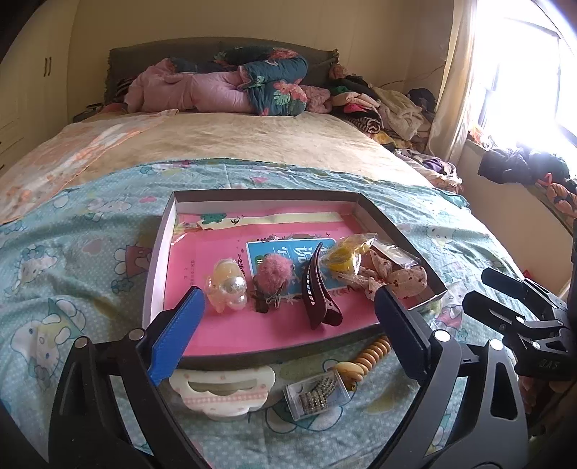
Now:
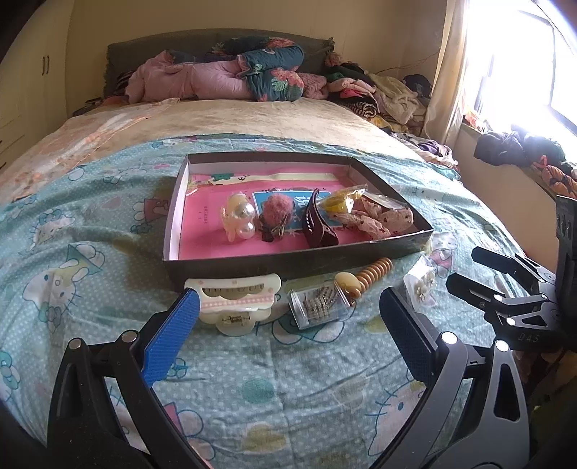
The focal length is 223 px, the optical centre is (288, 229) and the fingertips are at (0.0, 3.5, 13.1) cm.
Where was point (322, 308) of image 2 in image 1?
[320, 401]
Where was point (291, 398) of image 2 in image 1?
out of view
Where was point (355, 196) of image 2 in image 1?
[363, 249]
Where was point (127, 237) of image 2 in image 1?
[106, 299]
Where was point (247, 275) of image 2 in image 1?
[238, 366]
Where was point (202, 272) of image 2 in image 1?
[188, 366]
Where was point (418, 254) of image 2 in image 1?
[428, 316]
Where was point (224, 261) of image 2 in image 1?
[211, 357]
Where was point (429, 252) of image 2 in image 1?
[439, 311]
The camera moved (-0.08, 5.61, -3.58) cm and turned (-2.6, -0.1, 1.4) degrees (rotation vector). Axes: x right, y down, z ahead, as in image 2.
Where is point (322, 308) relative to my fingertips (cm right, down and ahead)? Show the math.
In image 1: (320, 401)
Lens distortion: too large to triangulate
Depth: about 16.6 cm
Right of the camera: about 2.7 cm
Down from the camera: about 6.2 cm
Offset = (right, down, depth) - fingertips = (2.7, 6.2, 16.6) - (0.0, 3.5, 13.1) = (2.7, 2.7, 3.5) cm
Between the fingers? no
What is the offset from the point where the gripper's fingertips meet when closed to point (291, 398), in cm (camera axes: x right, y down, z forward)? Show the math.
In image 1: out of view, so can't triangulate
Depth: about 12.3 cm
Right of the camera: about 0.2 cm
Down from the camera: about 11.9 cm
Offset = (right, down, depth) - fingertips = (0.2, 11.9, 12.3) - (0.0, 3.5, 13.1) = (0.2, 8.4, -0.8) cm
Between the fingers? no
